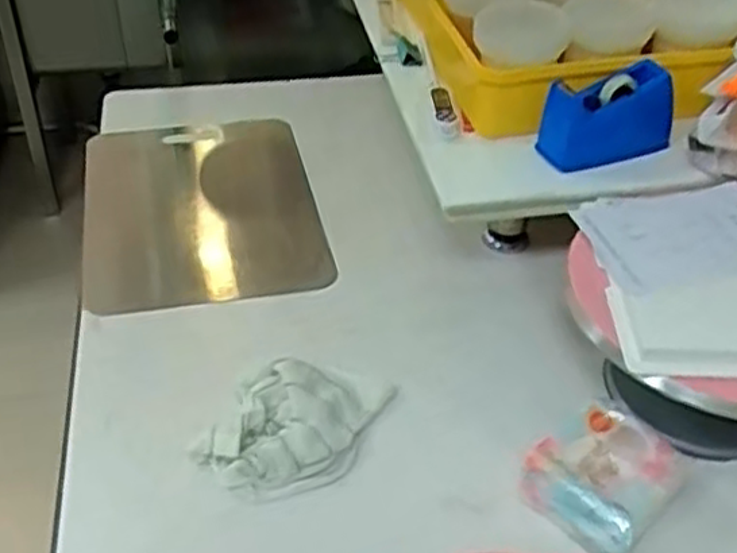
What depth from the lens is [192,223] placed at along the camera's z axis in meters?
1.11

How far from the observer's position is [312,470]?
81.2 cm

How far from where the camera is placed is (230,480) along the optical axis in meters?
0.81

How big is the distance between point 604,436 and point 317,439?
0.854 ft

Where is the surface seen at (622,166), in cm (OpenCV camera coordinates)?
(27.7, -12.0, 96.4)

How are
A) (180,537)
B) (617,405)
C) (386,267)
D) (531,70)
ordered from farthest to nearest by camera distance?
1. (386,267)
2. (531,70)
3. (617,405)
4. (180,537)

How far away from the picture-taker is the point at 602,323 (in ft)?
2.87

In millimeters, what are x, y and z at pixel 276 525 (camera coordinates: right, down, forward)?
(-82, 219, 777)

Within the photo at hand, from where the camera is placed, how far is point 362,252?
1.06 metres

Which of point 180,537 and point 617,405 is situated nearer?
point 180,537

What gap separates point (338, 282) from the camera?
1.03 meters

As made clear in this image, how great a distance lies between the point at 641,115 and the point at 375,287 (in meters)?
0.35

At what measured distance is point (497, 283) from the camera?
3.412ft

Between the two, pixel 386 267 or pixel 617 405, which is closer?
pixel 617 405

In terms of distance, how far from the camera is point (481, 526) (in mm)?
776

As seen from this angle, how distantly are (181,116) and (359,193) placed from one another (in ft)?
1.49

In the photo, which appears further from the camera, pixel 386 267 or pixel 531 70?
pixel 386 267

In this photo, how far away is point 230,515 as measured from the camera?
0.78m

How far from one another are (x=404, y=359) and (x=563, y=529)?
267mm

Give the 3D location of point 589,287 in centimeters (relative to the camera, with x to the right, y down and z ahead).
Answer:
(21.7, 1.1, 87.5)

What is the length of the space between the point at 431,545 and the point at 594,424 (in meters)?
0.19

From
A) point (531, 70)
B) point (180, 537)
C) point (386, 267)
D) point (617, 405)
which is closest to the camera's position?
point (180, 537)

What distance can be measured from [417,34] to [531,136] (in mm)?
257
